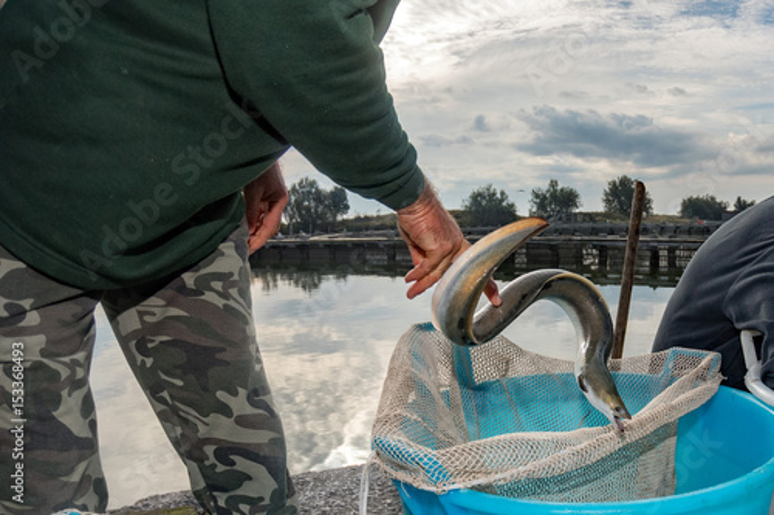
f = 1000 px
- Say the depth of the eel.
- 1.36 meters
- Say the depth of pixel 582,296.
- 1.43 meters
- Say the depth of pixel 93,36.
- 1.24 meters
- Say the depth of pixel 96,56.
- 1.24 meters
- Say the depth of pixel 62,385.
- 1.35 meters
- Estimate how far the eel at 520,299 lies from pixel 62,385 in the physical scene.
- 0.63 meters
